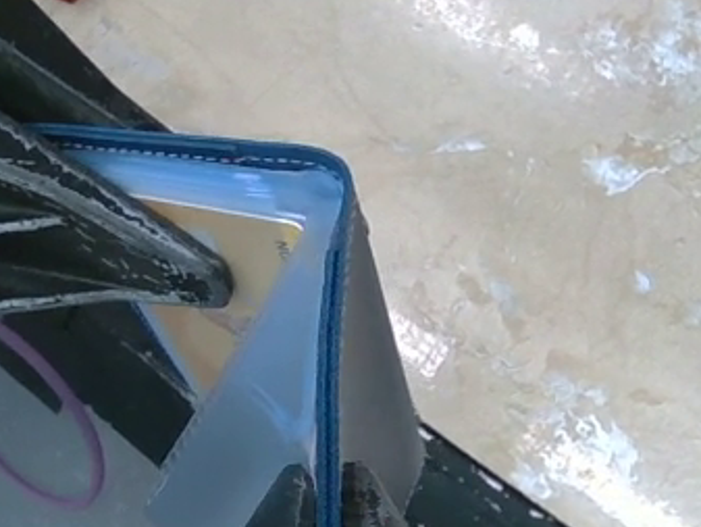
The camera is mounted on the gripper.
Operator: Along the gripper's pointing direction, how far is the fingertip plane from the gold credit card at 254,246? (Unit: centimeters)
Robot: 4.3 centimeters.
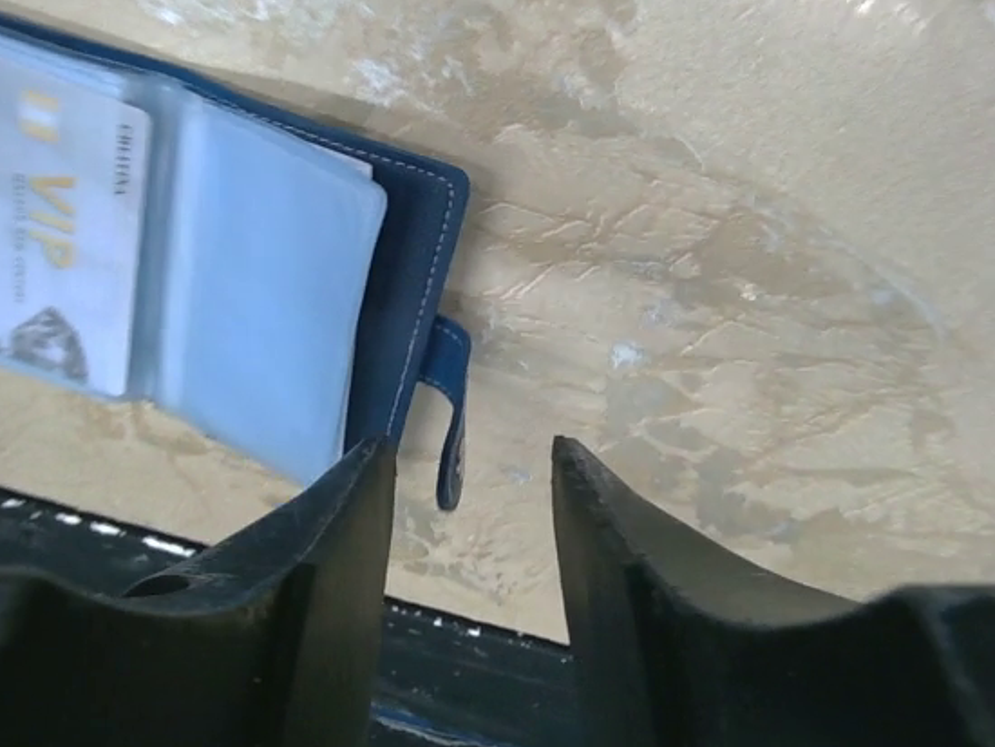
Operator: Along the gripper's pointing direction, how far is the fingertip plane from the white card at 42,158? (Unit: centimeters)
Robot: 6.8 centimeters.
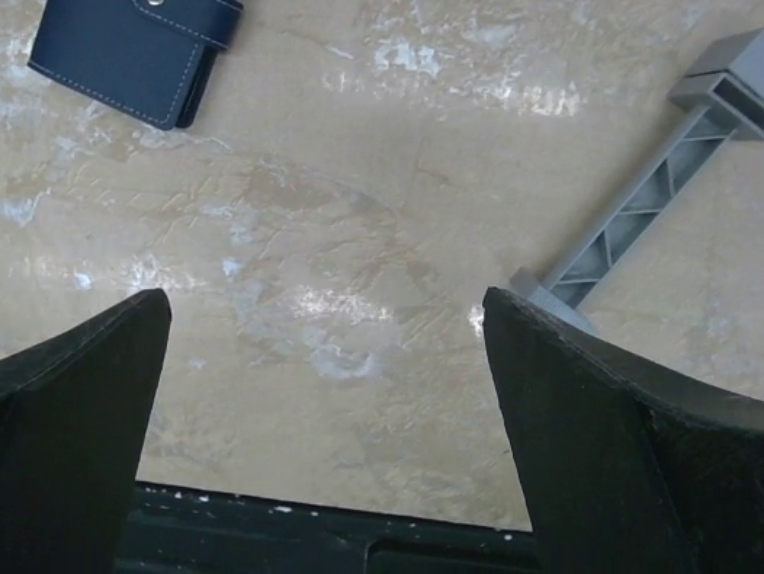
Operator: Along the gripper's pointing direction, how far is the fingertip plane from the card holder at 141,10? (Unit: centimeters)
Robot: 14.1 centimeters.
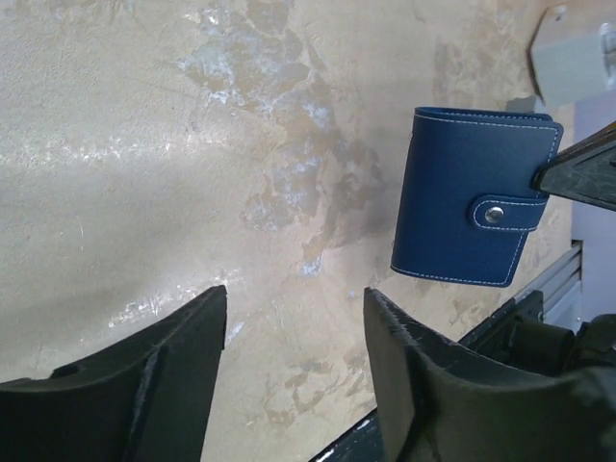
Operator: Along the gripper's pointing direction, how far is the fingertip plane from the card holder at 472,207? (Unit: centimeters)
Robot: 6.8 centimeters.
